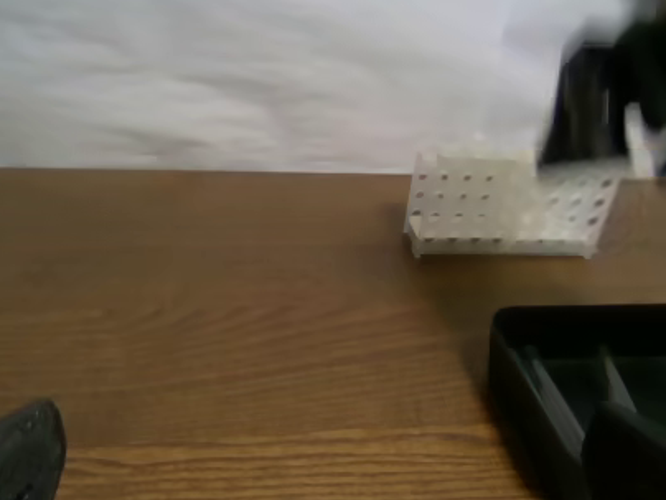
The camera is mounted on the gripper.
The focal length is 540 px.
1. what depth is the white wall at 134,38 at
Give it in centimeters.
53.2
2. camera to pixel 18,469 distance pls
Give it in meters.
0.084
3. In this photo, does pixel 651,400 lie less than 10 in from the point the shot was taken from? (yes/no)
No.
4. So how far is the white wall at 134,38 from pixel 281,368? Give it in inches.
15.1
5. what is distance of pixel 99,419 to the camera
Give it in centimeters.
30.4
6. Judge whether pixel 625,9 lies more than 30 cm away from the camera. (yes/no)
Yes.
